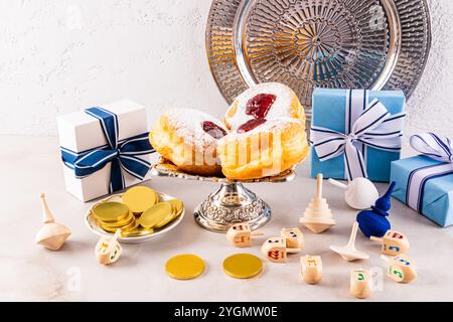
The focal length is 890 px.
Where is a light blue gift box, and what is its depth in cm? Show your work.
Location: (336, 122)
Edge pixels: (337, 90), (371, 180)
Apparent size = √((371 - 337)² + (180 - 90)²) = 96 px
Physical size ≈ 11.0 cm
Depth = focal length × physical size / apparent size = 890 × 11.0 / 96 = 102.0 cm
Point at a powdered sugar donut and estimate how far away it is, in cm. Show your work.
Location: (263, 148)
Edge pixels: (220, 161), (306, 135)
Apparent size = √((306 - 220)² + (161 - 135)²) = 90 px
Physical size ≈ 8.9 cm
Depth = focal length × physical size / apparent size = 890 × 8.9 / 90 = 88.0 cm
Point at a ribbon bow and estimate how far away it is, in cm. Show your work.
Location: (111, 153)
Edge pixels: (61, 150), (152, 152)
Apparent size = √((152 - 61)² + (152 - 150)²) = 91 px
Physical size ≈ 10.2 cm
Depth = focal length × physical size / apparent size = 890 × 10.2 / 91 = 99.8 cm
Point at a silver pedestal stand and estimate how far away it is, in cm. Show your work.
Location: (227, 199)
Edge pixels: (151, 172), (270, 208)
Apparent size = √((270 - 151)² + (208 - 172)²) = 124 px
Physical size ≈ 13.3 cm
Depth = focal length × physical size / apparent size = 890 × 13.3 / 124 = 95.5 cm
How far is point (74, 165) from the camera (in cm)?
98.2
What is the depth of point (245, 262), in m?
0.880
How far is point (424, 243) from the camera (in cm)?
91.3
